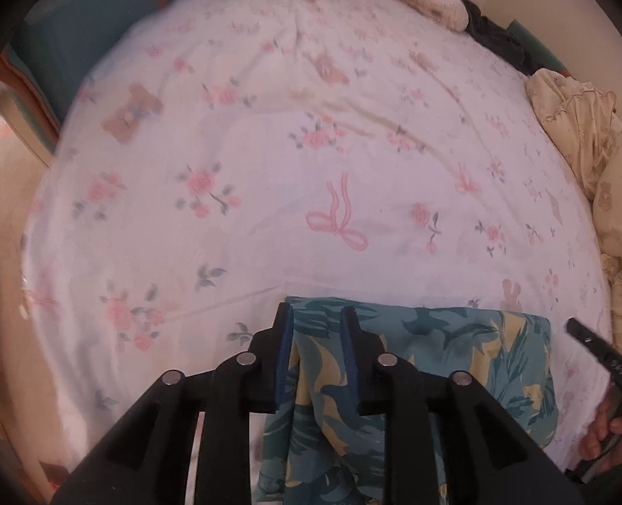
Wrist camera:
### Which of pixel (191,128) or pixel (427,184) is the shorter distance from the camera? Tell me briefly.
I'd say pixel (191,128).

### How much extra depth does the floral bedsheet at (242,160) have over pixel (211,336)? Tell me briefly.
3.9 centimeters farther.

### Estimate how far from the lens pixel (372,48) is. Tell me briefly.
It's 27.6 centimeters away.

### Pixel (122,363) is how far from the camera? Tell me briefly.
Roughly 11.8 centimeters from the viewpoint.

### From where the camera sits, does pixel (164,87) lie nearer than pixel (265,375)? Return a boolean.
false

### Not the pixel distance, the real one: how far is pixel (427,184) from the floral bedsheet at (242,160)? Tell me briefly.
Looks like 16.9 centimeters.

